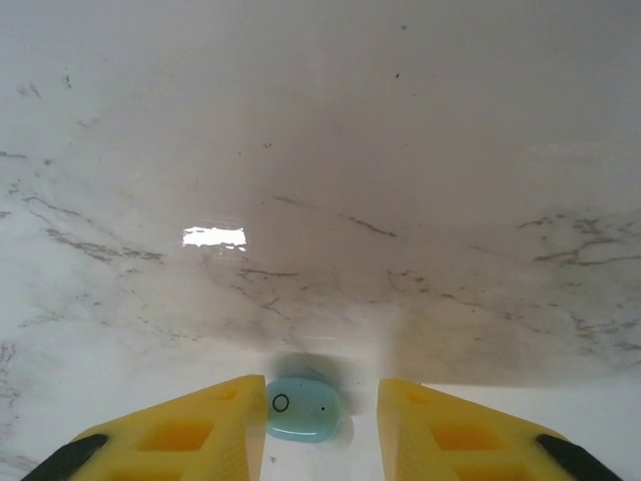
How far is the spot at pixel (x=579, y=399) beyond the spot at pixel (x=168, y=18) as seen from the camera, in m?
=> 0.026 meters
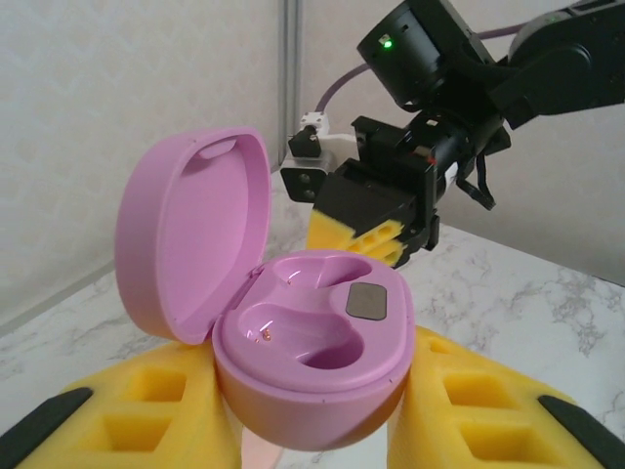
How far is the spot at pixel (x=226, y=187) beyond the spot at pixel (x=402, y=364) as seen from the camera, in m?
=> 0.028 meters
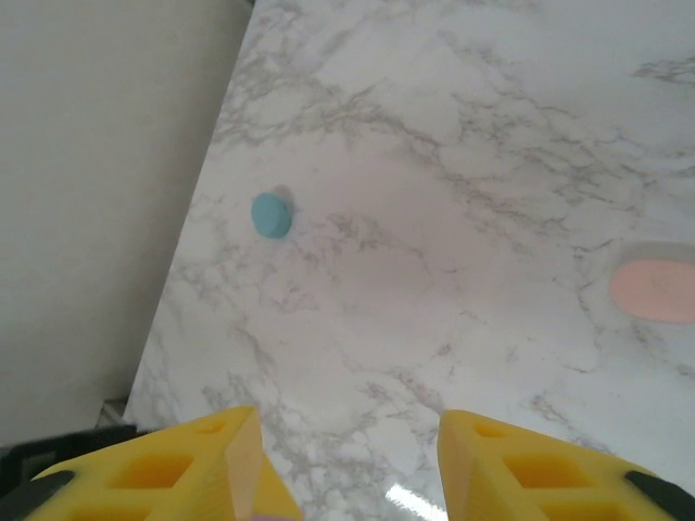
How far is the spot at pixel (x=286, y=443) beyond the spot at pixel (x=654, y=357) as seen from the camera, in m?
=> 0.170 meters
